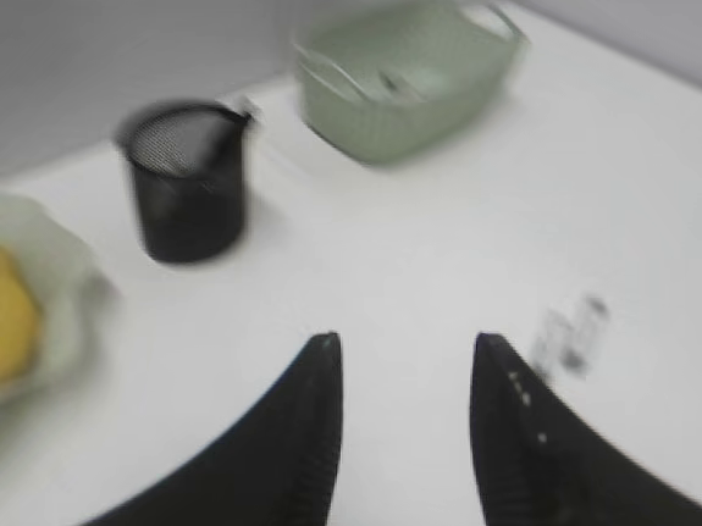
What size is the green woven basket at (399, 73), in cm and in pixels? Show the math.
Real size ≈ 23.6 cm
Opposite edges: (305, 113), (523, 35)
Size in the image = sqrt((523 - 305)^2 + (113 - 35)^2) = 232 px
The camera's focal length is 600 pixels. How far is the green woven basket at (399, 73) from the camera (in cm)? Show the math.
Distance from the camera = focal length * real size / size in the image = 600 * 23.6 / 232 = 61.0 cm
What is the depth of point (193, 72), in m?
0.574
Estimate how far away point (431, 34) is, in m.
0.680
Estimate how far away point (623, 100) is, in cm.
65.7
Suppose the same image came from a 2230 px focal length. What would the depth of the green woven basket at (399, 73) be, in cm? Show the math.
Distance from the camera = focal length * real size / size in the image = 2230 * 23.6 / 232 = 226.8 cm
